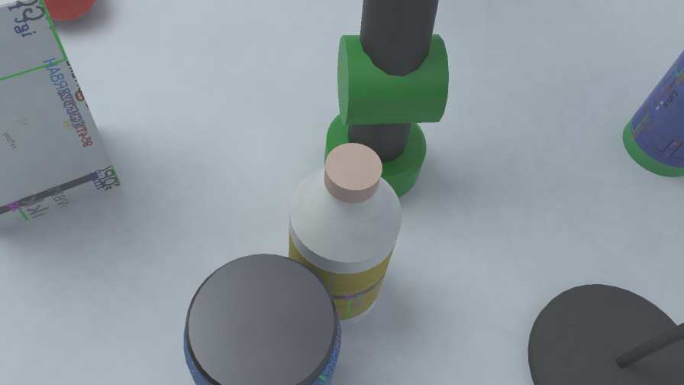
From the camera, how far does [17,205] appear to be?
0.438 metres

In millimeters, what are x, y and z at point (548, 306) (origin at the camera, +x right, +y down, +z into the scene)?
(149, 82, 437)

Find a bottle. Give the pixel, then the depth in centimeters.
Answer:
(346,228), 33.1 centimeters

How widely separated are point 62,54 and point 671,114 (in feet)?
1.454

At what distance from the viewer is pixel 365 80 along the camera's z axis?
39.0 cm

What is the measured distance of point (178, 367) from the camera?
40.8 cm

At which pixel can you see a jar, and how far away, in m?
(262, 325), 0.317 m

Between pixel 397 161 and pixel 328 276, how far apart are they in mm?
142

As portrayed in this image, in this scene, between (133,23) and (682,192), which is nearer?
(682,192)

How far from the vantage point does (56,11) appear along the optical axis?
536 millimetres

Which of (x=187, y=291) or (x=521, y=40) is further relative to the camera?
(x=521, y=40)

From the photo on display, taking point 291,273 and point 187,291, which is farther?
point 187,291

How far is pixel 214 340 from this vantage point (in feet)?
1.021

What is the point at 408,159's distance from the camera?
471mm

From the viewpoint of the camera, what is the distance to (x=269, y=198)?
483 millimetres

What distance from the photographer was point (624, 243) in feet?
1.599

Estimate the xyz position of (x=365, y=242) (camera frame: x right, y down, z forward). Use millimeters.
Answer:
(13, 28, 337)

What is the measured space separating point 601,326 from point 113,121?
415mm

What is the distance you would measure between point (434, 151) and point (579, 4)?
263mm
